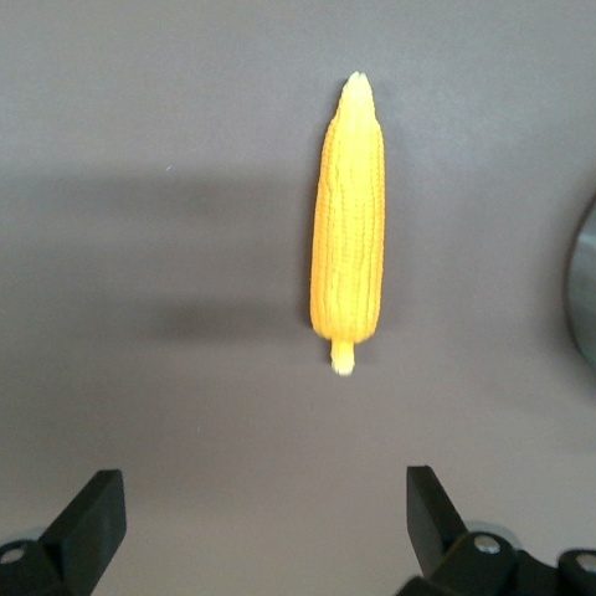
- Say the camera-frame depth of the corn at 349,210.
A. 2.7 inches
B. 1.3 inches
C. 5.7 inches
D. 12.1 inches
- D
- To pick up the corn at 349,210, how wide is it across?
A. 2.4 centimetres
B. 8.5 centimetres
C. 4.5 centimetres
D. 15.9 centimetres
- C
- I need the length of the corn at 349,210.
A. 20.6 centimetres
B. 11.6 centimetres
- A
